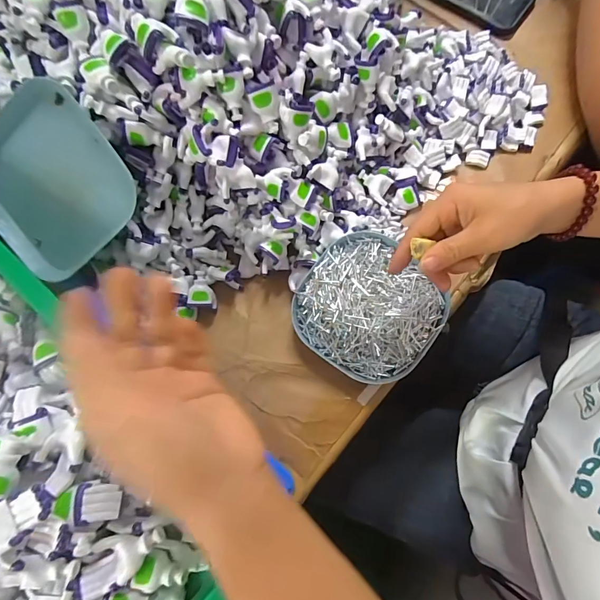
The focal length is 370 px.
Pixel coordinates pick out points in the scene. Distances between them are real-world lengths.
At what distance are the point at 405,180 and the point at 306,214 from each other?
126mm

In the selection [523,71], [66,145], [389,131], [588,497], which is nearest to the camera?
[588,497]

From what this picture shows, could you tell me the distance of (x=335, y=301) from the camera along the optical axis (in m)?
0.367

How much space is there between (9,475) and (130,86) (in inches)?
12.52

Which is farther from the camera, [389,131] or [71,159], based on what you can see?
[389,131]

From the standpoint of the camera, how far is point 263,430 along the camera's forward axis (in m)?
0.387

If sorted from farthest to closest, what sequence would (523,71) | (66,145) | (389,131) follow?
(523,71), (389,131), (66,145)

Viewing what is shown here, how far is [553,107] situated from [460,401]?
394 millimetres

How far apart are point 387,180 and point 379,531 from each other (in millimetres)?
448

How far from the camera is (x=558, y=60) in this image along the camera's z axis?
469 mm

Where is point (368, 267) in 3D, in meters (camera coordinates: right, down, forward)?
(0.072, -0.032, 0.383)

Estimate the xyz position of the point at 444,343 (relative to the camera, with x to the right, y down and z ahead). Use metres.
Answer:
(0.181, 0.055, 0.452)

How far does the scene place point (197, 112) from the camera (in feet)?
1.144

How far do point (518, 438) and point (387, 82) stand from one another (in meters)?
0.380

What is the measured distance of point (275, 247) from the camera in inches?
15.68

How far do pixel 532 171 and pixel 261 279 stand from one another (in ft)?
1.134

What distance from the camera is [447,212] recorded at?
28.1cm

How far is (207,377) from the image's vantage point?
0.219m

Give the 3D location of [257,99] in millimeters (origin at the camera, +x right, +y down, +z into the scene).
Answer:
(-36, -178, 352)

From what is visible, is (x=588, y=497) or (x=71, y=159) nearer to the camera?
(x=588, y=497)

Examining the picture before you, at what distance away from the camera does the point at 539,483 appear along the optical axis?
9.40 inches

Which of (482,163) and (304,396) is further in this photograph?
(482,163)

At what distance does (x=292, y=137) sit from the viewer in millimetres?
369
